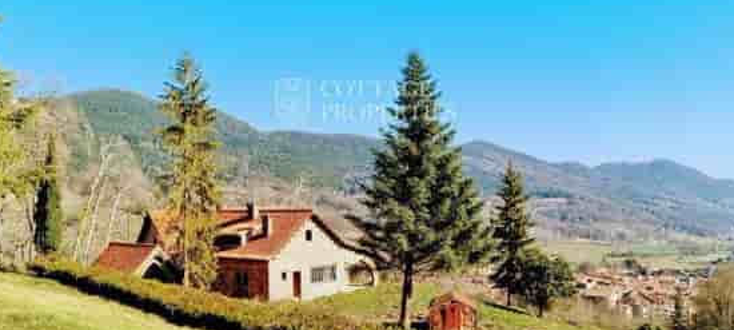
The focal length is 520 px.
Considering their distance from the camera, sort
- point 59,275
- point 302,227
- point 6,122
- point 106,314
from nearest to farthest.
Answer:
point 6,122, point 106,314, point 59,275, point 302,227

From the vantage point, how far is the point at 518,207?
143 feet

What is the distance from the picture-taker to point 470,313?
2880 centimetres

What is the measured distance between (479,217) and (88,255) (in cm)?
3200

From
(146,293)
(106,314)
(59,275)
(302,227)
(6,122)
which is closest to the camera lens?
(6,122)

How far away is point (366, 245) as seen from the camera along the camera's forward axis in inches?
1125

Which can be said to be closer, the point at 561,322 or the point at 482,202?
the point at 482,202

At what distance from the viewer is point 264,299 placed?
1305 inches

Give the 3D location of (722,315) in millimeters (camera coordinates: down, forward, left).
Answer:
(12696, 43742, -29934)

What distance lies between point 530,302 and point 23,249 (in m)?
39.2

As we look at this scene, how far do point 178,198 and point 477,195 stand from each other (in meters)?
16.6

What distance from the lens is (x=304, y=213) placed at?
36.6m

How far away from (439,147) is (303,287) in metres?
14.5

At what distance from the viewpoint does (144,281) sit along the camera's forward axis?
22320mm

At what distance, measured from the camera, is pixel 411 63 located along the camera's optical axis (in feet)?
93.4

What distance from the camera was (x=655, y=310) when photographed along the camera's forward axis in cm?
7636

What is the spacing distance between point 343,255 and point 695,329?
3215 cm

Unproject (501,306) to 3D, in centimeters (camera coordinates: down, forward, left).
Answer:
(1034, 3798, -981)

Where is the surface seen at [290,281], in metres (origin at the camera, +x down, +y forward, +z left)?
(7.73, 34.60, 5.10)

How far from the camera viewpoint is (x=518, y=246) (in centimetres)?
4271

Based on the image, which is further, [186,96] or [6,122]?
[186,96]

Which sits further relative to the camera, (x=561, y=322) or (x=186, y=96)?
(x=561, y=322)

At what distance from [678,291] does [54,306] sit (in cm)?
5524
